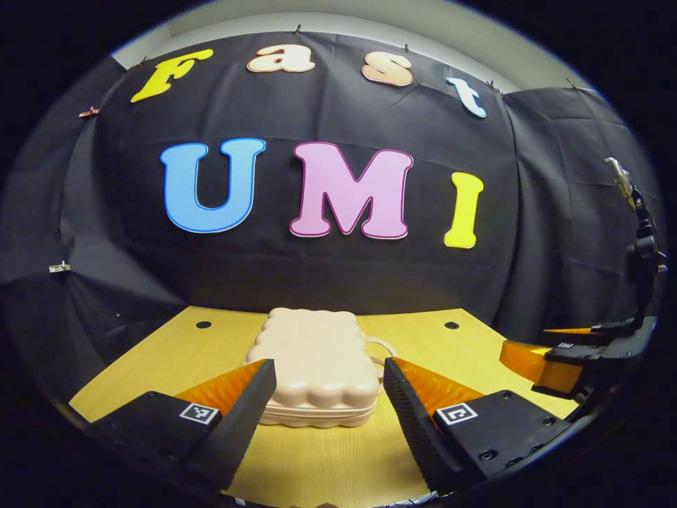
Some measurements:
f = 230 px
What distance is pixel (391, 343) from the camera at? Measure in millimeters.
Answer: 616 mm
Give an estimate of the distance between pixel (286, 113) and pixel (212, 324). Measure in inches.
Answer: 31.7 in
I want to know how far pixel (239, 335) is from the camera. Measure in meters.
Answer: 0.607 m
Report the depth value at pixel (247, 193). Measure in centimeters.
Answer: 57.0 cm
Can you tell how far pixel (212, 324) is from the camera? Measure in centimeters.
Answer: 63.6 cm
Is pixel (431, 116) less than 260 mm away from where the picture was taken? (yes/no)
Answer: No
